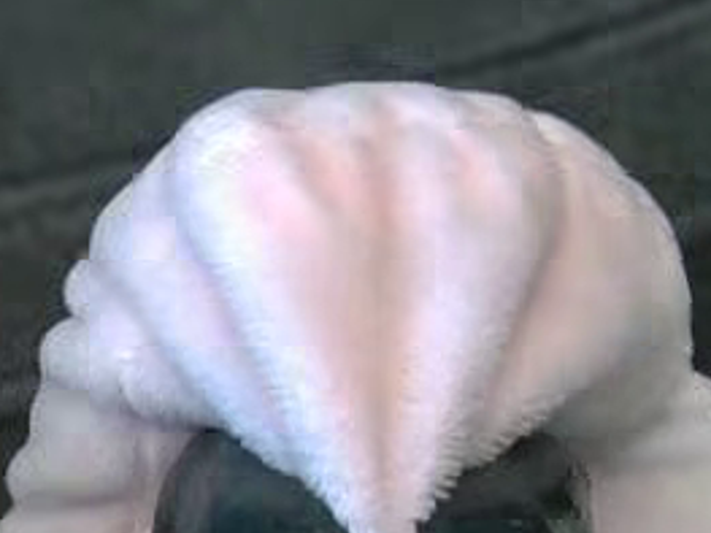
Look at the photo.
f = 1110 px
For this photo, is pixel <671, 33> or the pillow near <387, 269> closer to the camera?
The pillow near <387, 269>.
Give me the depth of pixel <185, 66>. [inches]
Approx. 6.8 in.
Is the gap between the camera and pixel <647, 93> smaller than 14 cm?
No.
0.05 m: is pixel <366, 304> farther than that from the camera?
Yes.
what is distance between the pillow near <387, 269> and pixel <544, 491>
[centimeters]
Approx. 2.1 cm.
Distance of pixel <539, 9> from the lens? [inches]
Approx. 7.2 in.
